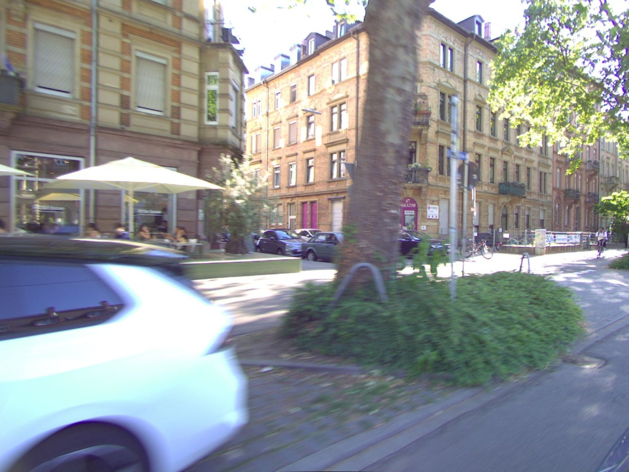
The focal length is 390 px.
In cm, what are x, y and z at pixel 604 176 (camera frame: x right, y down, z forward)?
(3706, -736, 4836)

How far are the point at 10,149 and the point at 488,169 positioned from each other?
2901cm

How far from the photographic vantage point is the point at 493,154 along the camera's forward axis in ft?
99.6

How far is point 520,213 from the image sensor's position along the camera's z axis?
33763 millimetres

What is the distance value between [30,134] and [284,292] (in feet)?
33.5

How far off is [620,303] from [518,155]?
2840 cm

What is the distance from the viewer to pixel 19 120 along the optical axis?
12200 mm

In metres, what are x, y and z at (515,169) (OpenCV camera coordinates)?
(17.22, -5.45, 32.70)

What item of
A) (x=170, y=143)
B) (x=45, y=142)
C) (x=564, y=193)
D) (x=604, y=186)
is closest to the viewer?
(x=45, y=142)

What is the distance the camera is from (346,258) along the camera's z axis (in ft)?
16.3

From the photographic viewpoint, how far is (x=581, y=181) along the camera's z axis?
142 ft

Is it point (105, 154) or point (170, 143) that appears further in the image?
point (170, 143)

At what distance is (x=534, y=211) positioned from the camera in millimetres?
35170

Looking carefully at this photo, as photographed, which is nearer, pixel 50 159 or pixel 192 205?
pixel 50 159

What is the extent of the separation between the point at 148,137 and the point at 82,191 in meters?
2.83

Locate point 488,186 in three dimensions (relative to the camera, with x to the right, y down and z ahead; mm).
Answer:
(13587, -3692, 29923)

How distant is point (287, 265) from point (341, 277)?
6.40m

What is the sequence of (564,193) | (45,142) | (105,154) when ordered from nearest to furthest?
(45,142) < (105,154) < (564,193)

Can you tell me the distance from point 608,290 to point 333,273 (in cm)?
849

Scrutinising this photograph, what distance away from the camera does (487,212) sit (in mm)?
29957

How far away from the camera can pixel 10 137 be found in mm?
12239

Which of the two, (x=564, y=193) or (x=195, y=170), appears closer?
(x=195, y=170)

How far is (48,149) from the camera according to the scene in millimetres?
12842
